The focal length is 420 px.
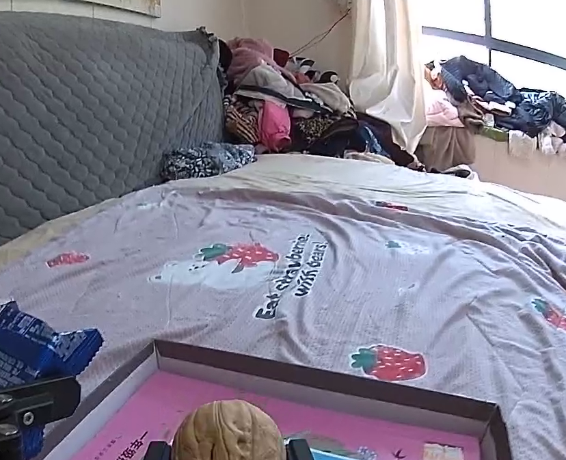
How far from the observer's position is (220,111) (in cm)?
175.4

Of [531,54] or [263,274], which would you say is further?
[531,54]

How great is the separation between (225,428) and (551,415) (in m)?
0.34

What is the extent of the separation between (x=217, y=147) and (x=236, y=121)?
35.9 cm

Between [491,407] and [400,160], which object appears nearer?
[491,407]

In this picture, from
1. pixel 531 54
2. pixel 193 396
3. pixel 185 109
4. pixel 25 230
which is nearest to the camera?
pixel 193 396

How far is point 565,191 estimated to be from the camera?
228.9cm

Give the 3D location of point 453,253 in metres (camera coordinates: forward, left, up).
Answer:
(0.626, -0.270, -0.025)

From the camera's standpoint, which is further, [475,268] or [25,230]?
[25,230]

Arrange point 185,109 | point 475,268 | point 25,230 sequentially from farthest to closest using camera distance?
point 185,109
point 25,230
point 475,268

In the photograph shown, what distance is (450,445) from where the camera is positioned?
260 mm

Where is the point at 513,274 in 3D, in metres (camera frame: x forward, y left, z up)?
(0.553, -0.341, -0.044)

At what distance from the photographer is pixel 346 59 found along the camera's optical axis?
8.038 feet

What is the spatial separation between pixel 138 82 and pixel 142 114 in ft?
0.38

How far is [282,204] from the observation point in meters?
0.86

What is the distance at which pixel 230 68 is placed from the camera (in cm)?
190.3

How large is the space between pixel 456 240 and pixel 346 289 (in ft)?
1.03

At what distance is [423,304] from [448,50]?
3073mm

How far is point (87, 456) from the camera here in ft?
0.77

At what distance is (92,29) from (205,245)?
869 millimetres

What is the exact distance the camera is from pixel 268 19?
252.1cm

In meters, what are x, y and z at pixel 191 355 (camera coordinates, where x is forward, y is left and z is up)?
(0.339, 0.078, -0.106)

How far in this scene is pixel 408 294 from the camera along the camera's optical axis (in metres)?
0.49
